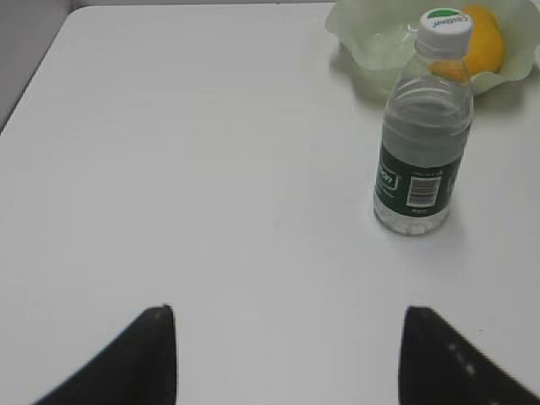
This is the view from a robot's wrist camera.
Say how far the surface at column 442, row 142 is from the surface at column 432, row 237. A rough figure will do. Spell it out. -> Four inches
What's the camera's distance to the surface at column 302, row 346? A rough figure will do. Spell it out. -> Fifteen inches
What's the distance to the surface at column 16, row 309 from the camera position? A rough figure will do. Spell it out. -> Sixteen inches
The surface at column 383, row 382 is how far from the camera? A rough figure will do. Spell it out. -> Fourteen inches
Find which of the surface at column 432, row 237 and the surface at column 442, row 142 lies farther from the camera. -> The surface at column 432, row 237
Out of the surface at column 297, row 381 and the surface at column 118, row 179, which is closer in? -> The surface at column 297, row 381
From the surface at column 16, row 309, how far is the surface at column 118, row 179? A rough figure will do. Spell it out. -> Five inches
